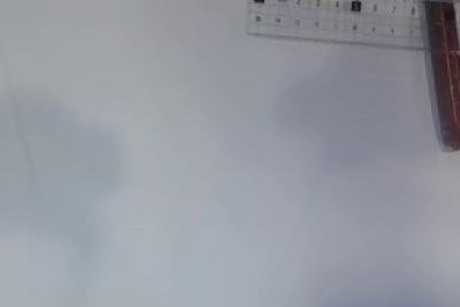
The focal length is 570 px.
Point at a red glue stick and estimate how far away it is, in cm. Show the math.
Pixel: (445, 64)
Endpoints: (426, 53), (459, 49)
Apparent span = sqrt((459 - 426)^2 + (53 - 49)^2) = 33 px
Physical span: about 1.7 cm
Depth = focal length * physical span / apparent span = 570 * 1.7 / 33 = 29.4 cm
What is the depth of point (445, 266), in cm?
32.5
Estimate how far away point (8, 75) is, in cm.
26.9
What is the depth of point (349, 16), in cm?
30.0
